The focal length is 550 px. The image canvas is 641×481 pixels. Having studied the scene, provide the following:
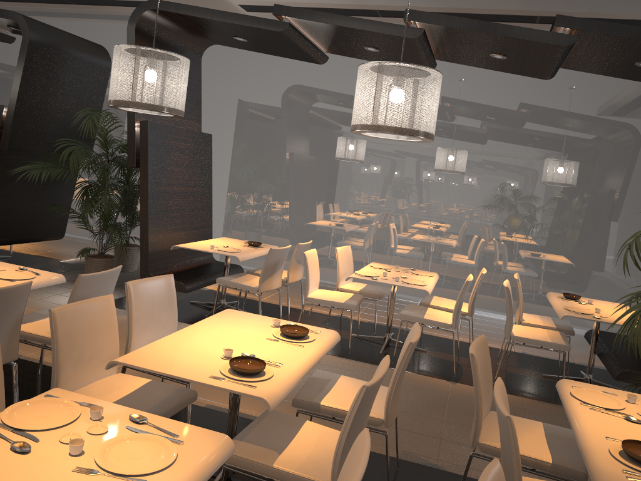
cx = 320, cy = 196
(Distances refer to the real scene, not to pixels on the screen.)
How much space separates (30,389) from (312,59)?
4.31 meters

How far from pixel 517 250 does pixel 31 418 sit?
22.0 feet

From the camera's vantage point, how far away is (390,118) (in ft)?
12.6

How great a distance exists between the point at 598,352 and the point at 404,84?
3.25 meters

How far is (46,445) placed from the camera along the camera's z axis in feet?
5.55

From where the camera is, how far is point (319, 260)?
8257 millimetres

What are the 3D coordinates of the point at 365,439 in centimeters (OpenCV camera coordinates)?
(14, 74, 168)

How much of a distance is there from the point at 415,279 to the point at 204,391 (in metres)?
2.40

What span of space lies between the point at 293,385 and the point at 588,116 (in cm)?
624

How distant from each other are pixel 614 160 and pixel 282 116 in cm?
461

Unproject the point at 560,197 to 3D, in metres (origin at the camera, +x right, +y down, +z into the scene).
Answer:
(3.17, 0.01, 7.32)

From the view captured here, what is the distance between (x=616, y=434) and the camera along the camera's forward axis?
91.2 inches

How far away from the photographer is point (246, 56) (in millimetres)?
8570

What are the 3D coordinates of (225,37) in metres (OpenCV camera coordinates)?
(-1.08, -1.81, 6.28)

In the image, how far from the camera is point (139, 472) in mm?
1597

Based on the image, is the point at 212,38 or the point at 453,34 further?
the point at 212,38

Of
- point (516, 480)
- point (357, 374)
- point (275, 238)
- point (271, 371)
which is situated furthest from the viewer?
point (275, 238)

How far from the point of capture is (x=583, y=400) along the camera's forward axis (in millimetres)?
2644

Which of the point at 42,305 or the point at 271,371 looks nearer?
the point at 271,371

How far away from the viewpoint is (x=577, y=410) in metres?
2.54

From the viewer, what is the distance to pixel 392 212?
26.1 feet

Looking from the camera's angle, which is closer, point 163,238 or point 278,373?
point 278,373

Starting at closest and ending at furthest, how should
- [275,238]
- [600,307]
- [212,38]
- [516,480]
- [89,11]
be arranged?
[516,480]
[600,307]
[212,38]
[275,238]
[89,11]
